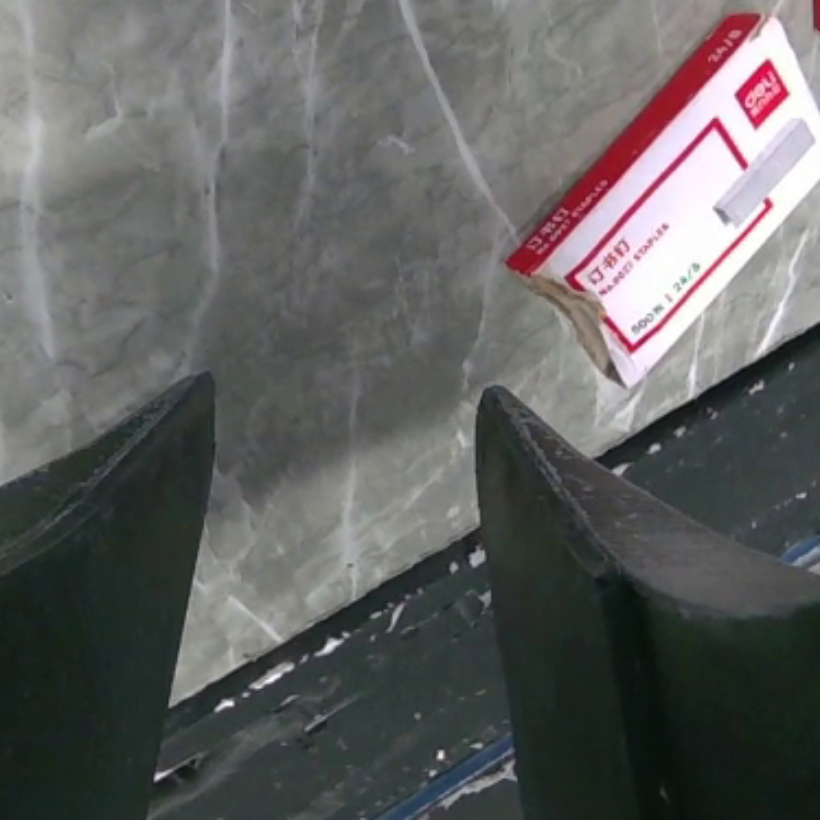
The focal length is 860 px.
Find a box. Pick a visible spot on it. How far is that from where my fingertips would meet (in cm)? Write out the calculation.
Where the fingertips would meet: at (342, 401), depth ≈ 14.9 cm
Box: at (733, 145), depth ≈ 16.7 cm
Ahead = object depth − fingertip depth = 16.7 − 14.9 = 1.8 cm
Right of the fingertips ≈ 7.6 cm
Down from the fingertips ≈ -4.8 cm
Distance = √(ahead² + right² + down²) = √(1.8² + 7.6² + (-4.8)²) = 9.2 cm
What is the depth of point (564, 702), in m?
0.082
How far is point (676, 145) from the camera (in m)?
0.162
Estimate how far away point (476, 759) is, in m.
0.215
